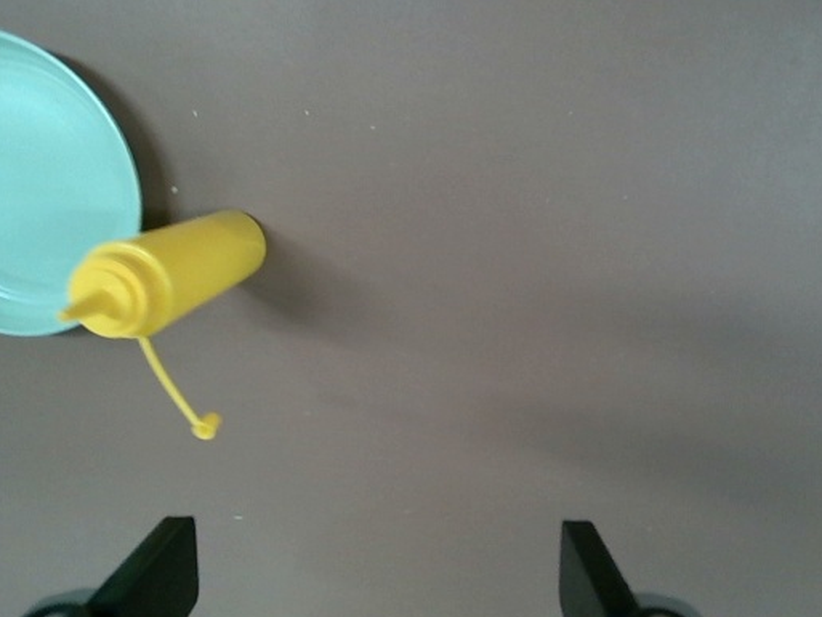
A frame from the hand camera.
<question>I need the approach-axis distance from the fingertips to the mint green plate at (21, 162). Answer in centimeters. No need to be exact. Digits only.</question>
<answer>27</answer>
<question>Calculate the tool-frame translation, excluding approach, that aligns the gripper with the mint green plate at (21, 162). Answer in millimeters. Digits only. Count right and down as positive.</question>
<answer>-260, -129</answer>
